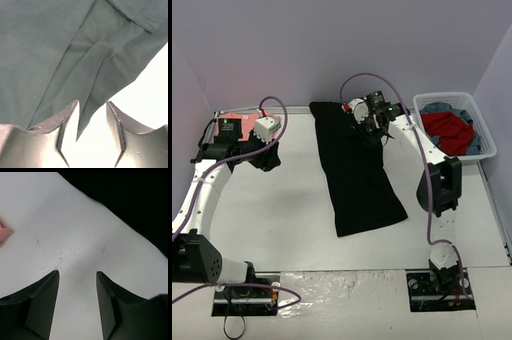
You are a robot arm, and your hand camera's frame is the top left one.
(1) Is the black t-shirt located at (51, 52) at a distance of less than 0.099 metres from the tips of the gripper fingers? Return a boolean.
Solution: false
